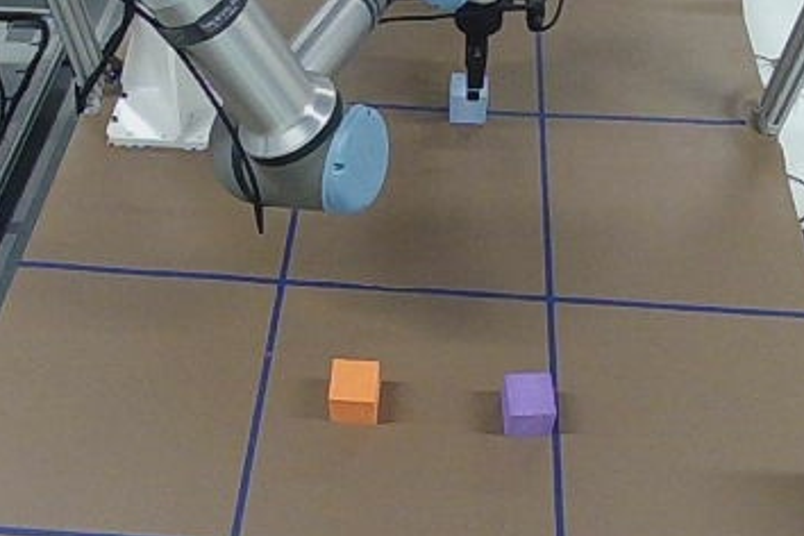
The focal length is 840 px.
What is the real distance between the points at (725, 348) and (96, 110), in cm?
109.4
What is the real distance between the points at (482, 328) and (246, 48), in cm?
57.3
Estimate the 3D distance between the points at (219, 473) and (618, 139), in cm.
85.8
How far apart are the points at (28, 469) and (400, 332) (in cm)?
52.2
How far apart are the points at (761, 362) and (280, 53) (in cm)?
79.2
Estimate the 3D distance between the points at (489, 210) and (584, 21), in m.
0.536
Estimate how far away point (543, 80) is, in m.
1.510
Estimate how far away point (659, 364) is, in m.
1.167
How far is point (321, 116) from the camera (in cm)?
84.4
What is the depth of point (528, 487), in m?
1.063
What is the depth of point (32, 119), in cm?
255.3
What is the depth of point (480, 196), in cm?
134.6
